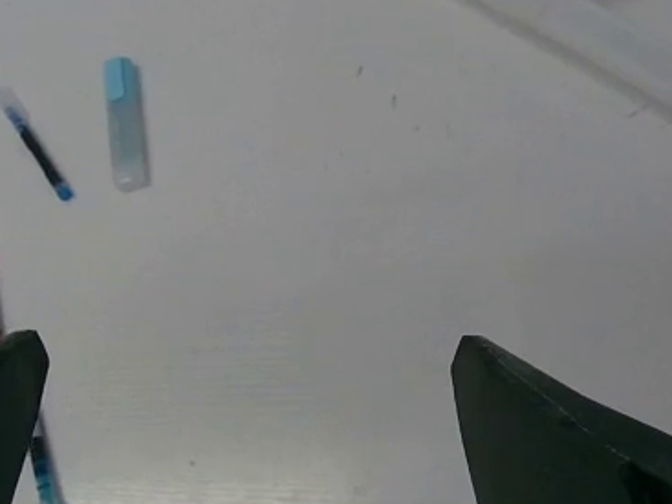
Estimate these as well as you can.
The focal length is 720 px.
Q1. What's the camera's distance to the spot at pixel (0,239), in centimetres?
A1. The camera's distance to the spot at pixel (0,239) comes out to 51.0 centimeters.

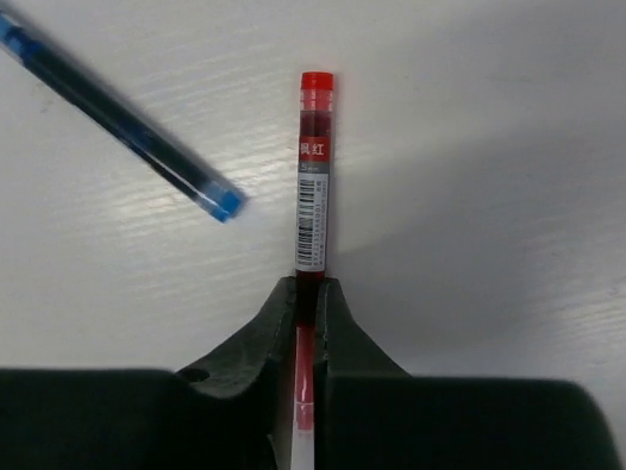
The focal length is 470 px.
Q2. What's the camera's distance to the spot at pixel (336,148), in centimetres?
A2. The camera's distance to the spot at pixel (336,148) comes out to 14.1 centimeters.

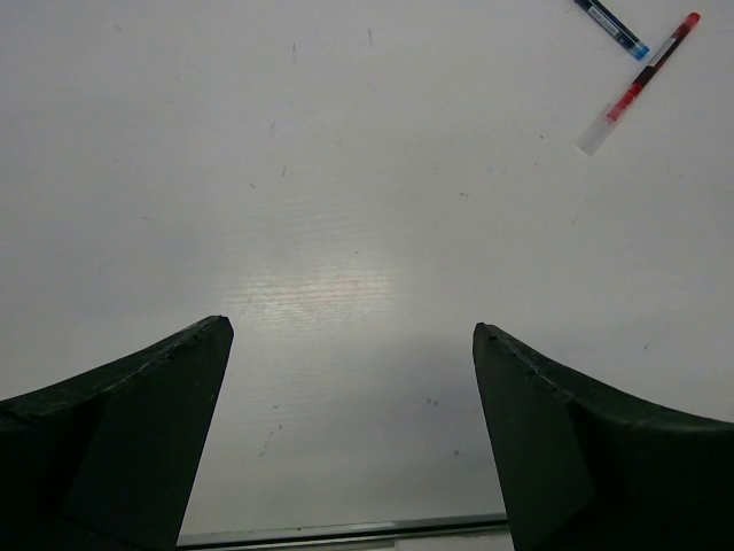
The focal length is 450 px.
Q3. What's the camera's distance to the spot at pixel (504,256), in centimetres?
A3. The camera's distance to the spot at pixel (504,256) comes out to 33.9 centimeters.

